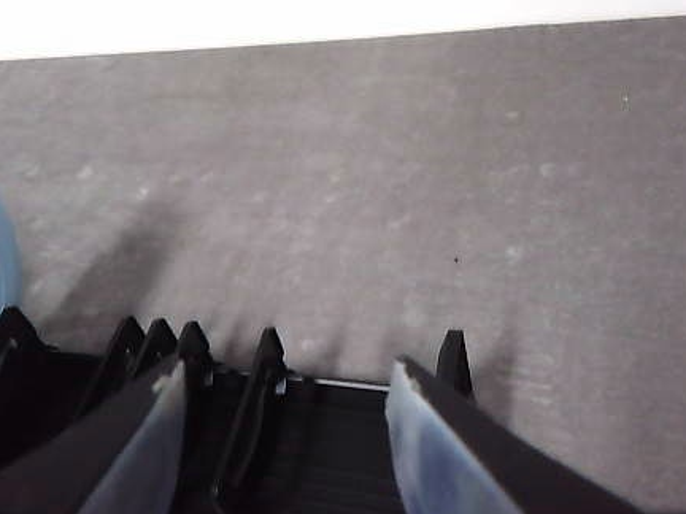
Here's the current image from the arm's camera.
Is the surface at (140, 310) more remote from the camera than the surface at (46, 510)? Yes or no?
yes
Is the rack @ (318, 484) more remote from the camera than the surface at (278, 322)? Yes or no?
no
Is the surface at (542, 332) more remote from the camera than the surface at (520, 479)? Yes or no?
yes
